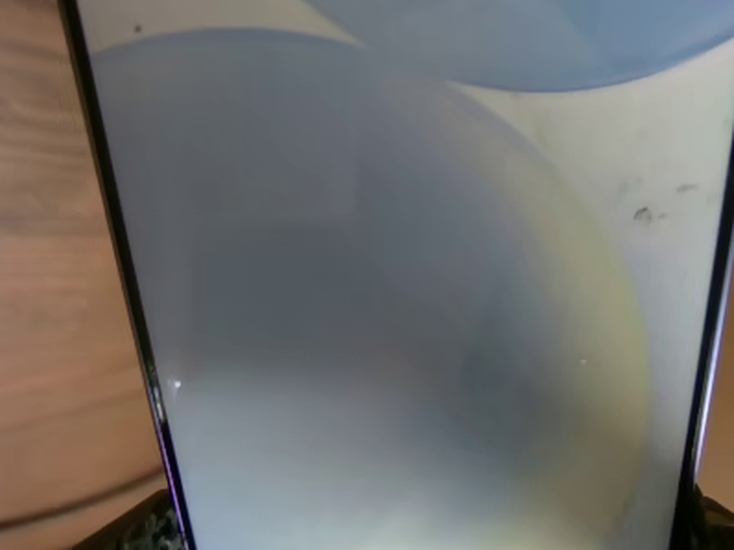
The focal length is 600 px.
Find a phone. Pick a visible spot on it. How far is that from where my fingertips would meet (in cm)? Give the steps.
Where the fingertips would meet: pixel (436, 521), depth ≈ 9.5 cm
Phone: pixel (423, 161), depth ≈ 6.8 cm
Ahead = object depth - fingertip depth = 6.8 - 9.5 = -2.7 cm
Right of the fingertips ≈ -0.1 cm
Down from the fingertips ≈ -5.0 cm
Total distance = √(ahead² + right² + down²) = √((-2.7)² + (-0.1)² + (-5.0)²) = 5.7 cm
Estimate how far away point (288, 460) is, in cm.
8.0
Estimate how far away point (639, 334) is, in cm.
7.6
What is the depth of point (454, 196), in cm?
7.0
